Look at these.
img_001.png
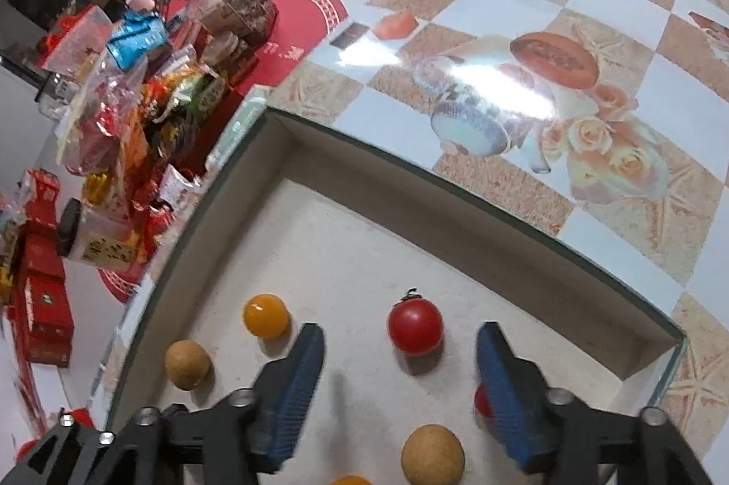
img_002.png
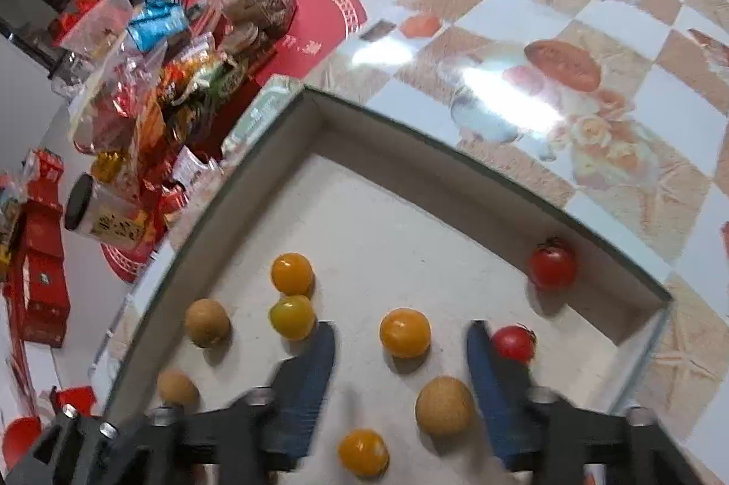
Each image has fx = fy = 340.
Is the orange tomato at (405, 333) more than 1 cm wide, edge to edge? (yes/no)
Yes
